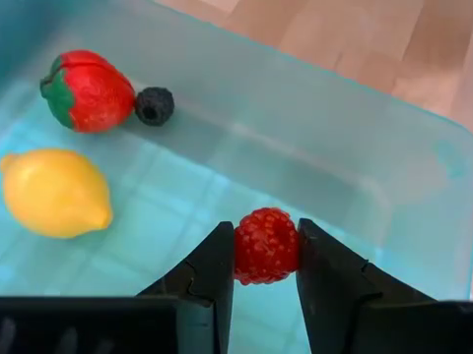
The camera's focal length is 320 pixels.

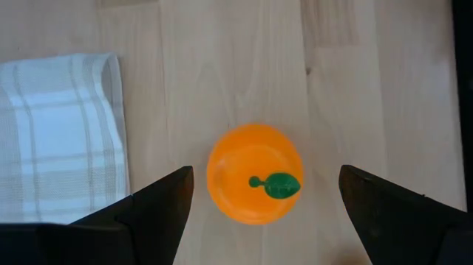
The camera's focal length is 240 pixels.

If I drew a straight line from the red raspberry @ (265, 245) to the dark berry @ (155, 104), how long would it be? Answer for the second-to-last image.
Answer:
I'd say 5.0 inches.
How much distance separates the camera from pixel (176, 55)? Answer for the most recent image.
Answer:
Close to 6.1 inches.
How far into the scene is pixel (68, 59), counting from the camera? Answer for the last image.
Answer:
Pixel (68, 59) sits about 6.0 inches away.
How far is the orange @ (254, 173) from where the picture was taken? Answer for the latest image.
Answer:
I'd say 4.3 inches.
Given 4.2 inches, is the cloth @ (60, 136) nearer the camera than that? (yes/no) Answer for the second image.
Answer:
No
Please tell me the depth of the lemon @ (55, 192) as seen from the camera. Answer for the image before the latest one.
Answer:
Maybe 5.7 inches.
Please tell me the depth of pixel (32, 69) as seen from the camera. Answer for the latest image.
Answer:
6.0 inches or so.
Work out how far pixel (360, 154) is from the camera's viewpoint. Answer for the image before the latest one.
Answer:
Maybe 7.5 inches.
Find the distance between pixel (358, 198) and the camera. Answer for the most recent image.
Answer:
Its depth is about 3.5 inches.
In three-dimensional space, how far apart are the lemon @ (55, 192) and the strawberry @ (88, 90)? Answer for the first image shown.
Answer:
I get 2.2 inches.
